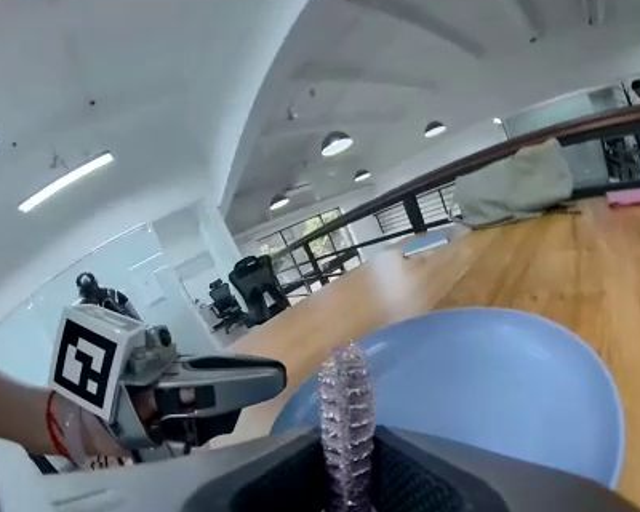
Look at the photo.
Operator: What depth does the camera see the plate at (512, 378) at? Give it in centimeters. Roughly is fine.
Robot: 13 cm
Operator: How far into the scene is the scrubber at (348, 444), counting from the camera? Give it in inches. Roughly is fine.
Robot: 3 in
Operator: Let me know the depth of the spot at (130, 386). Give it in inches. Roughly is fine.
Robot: 6 in
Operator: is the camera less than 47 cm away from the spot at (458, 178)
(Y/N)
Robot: N
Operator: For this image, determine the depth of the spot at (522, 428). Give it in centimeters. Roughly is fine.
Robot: 9 cm
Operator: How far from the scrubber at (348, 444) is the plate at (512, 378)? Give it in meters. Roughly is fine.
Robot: 0.14 m
